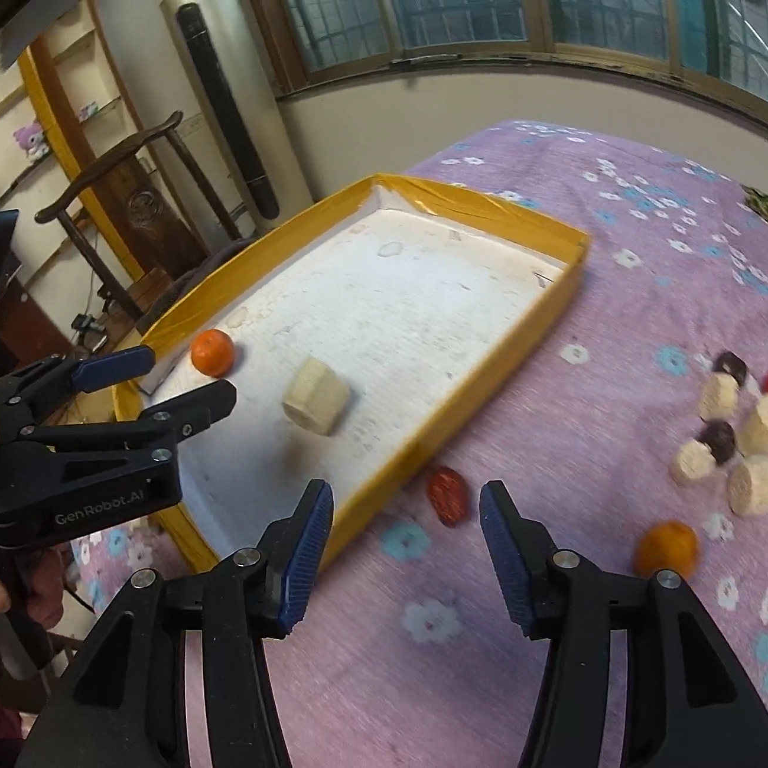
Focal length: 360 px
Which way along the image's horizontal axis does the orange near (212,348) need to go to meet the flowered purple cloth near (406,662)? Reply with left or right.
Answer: right
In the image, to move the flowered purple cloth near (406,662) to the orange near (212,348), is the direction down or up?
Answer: up
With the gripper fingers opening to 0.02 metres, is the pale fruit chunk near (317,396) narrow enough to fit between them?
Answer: No
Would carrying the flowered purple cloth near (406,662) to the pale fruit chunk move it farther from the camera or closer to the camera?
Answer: farther
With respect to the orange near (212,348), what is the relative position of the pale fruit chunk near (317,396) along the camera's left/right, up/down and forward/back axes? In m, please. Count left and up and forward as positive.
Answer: -0.089, -0.034, -0.041
